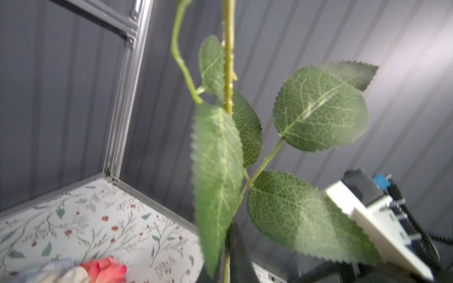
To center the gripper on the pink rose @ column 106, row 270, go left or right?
Left
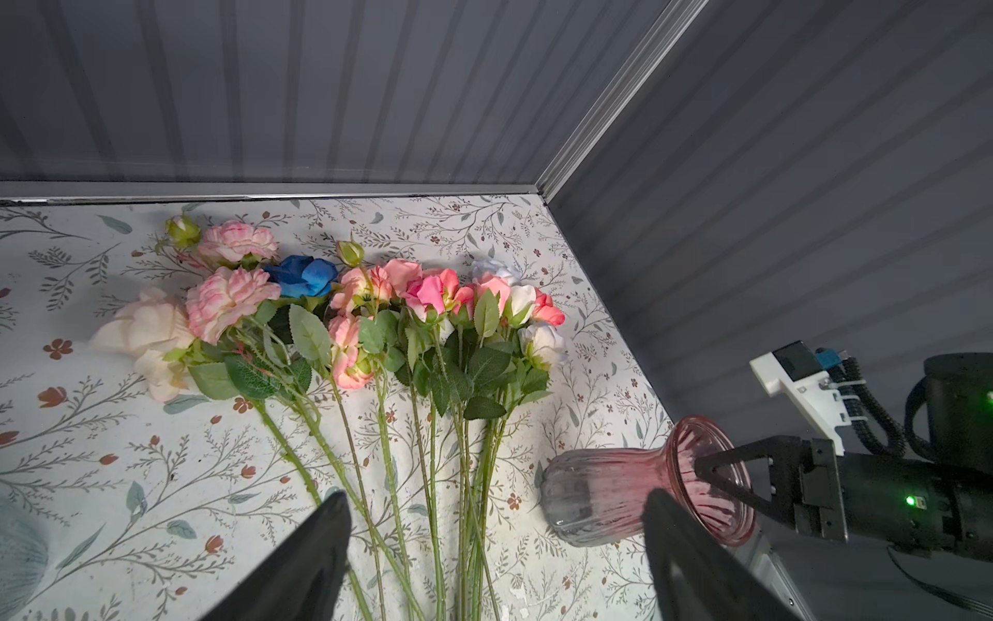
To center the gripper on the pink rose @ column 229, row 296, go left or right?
Left
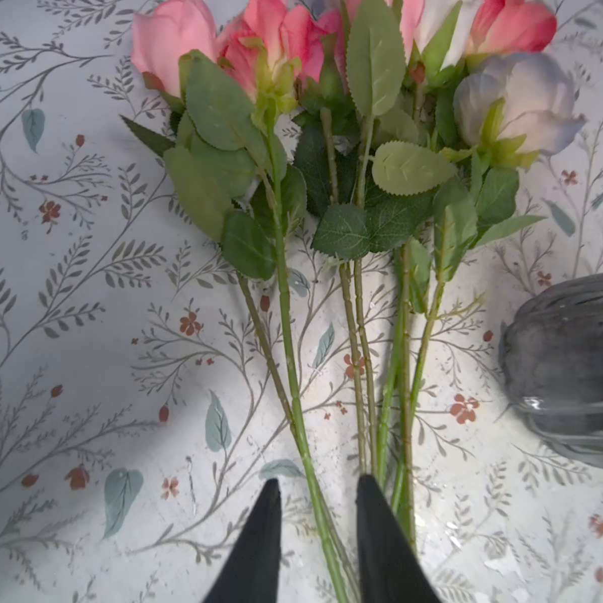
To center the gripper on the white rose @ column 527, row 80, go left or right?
Right
